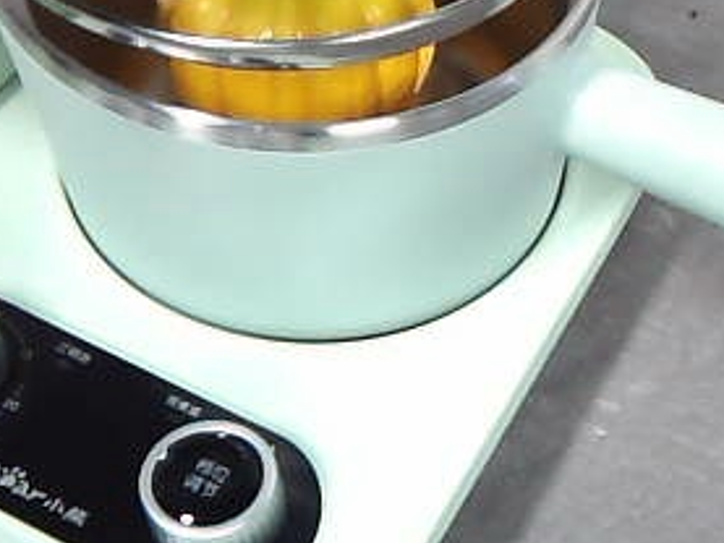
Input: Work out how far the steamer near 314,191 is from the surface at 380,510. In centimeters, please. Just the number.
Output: 8.5
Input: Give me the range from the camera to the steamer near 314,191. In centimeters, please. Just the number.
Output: 28.6
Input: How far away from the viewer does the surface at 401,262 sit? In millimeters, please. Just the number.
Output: 316
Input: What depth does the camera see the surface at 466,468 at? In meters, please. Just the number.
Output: 0.315
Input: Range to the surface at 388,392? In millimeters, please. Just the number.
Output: 329
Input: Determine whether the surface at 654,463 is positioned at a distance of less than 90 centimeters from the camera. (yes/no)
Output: yes
